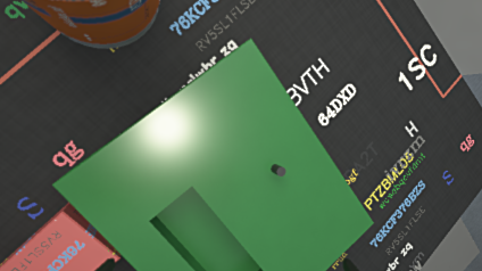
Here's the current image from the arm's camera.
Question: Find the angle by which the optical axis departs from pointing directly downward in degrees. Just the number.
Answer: 17

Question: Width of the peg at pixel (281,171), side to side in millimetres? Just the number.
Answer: 6

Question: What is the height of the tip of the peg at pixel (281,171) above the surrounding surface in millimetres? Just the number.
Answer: 10

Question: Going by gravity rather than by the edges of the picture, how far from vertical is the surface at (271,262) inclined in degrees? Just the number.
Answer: 90

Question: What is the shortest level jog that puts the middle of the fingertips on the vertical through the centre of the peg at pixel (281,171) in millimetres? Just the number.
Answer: 52

